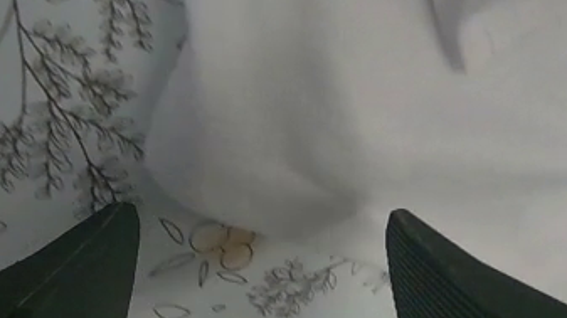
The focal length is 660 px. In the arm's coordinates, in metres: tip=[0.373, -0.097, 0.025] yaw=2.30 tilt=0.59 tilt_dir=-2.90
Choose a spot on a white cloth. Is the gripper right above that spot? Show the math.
White cloth: at (446, 26)
Spot straight below the gripper: (243, 200)
Error right in the picture ~ 0.049 m
Error up in the picture ~ 0.040 m
Picture right, in the arm's axes = (cos(yaw), sin(yaw)) = (cos(2.30), sin(2.30)) = (-0.666, 0.746)
Picture up, in the arm's axes = (-sin(yaw), cos(yaw)) = (-0.746, -0.666)
Move = error right * picture right + error up * picture up = 0.049 * (-0.666, 0.746) + 0.040 * (-0.746, -0.666) = (-0.062, 0.010) m
Goal = tip + move = (0.373, -0.097) + (-0.062, 0.010) = (0.311, -0.087) m
Length of the move = sqrt((-0.062)**2 + 0.010**2) = 0.063 m
Lined up (within 0.02 m)? 0.063 >= 0.02, so no
